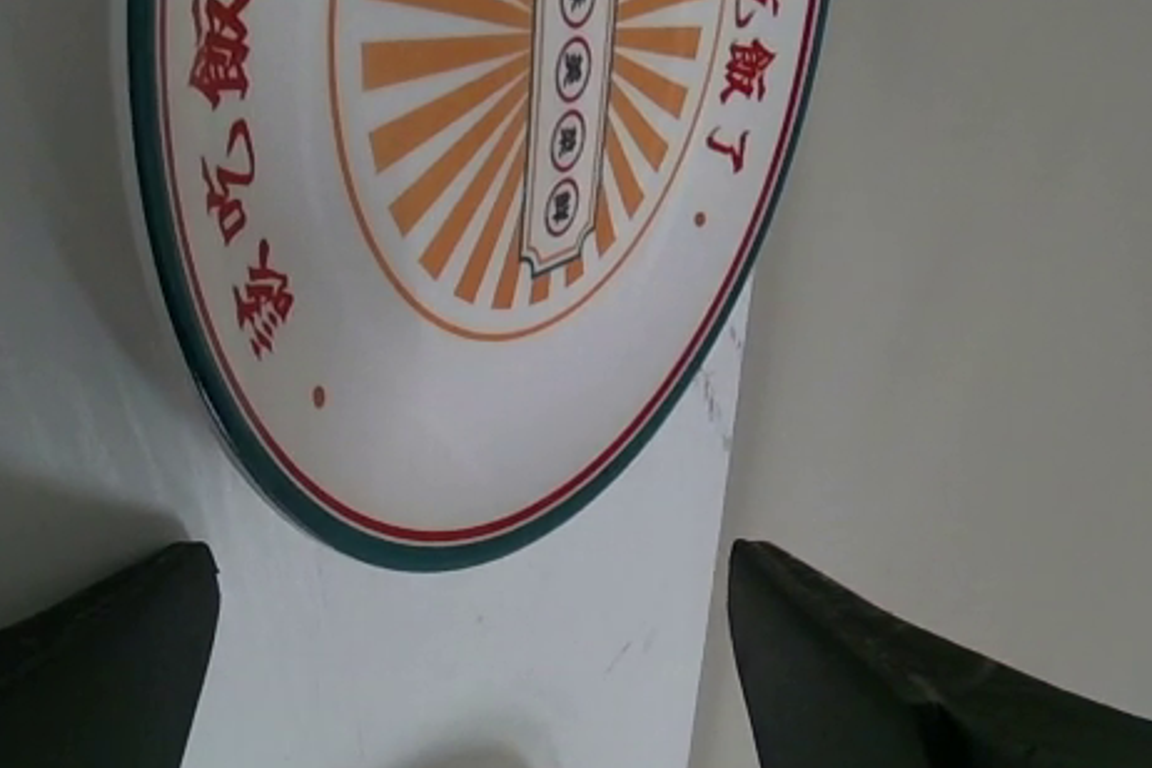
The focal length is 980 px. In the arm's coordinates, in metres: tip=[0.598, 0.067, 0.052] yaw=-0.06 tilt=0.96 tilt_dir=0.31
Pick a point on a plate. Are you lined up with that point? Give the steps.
Plate: at (462, 98)
Spot straight below the gripper: (384, 523)
Error right in the picture ≈ 0.037 m
Error up in the picture ≈ 0.057 m
Picture right, in the arm's axes = (cos(yaw), sin(yaw)) = (cos(-0.06), sin(-0.06)) = (0.998, -0.060)
Picture up, in the arm's axes = (-sin(yaw), cos(yaw)) = (0.060, 0.998)
Move = error right × picture right + error up × picture up = 0.037 × (0.998, -0.060) + 0.057 × (0.060, 0.998) = (0.040, 0.055) m
New position = tip + move = (0.598, 0.067) + (0.040, 0.055) = (0.638, 0.122) m
Length of the move = √(0.040² + 0.055²) = 0.068 m
Lined up (within 0.02 m)? 0.068 ≥ 0.02, so no
